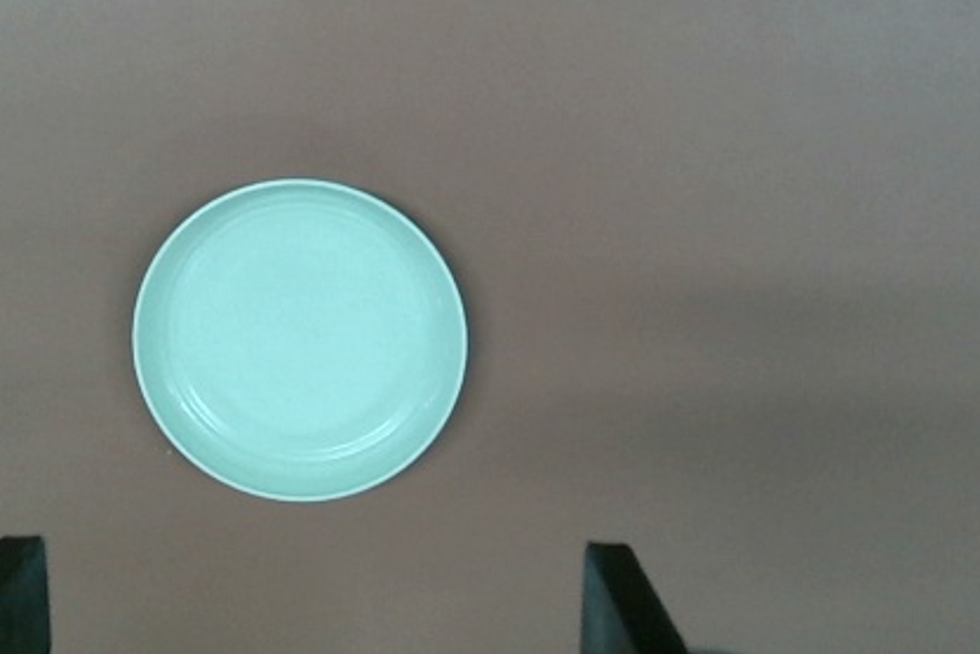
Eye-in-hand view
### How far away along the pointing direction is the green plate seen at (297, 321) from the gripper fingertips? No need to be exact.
Around 15 inches

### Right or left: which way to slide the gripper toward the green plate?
Left

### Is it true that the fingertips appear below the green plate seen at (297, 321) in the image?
Yes

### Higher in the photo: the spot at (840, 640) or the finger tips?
The finger tips

